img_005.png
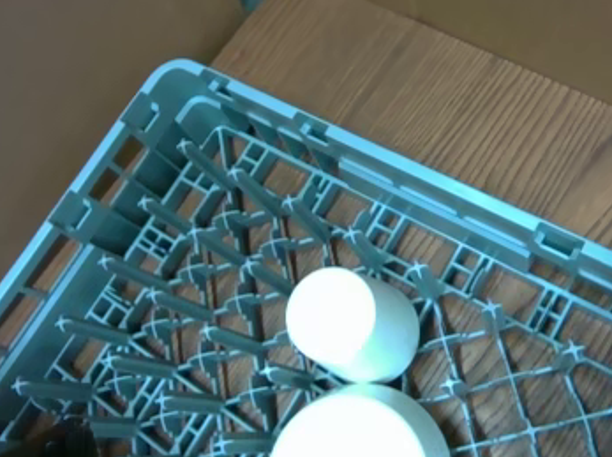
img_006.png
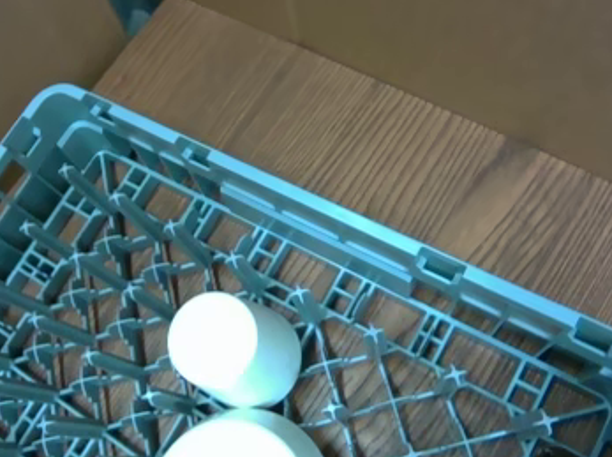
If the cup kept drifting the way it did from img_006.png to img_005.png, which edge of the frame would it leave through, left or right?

right

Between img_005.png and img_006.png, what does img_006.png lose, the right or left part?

left

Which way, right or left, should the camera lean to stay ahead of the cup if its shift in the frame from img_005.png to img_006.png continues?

left

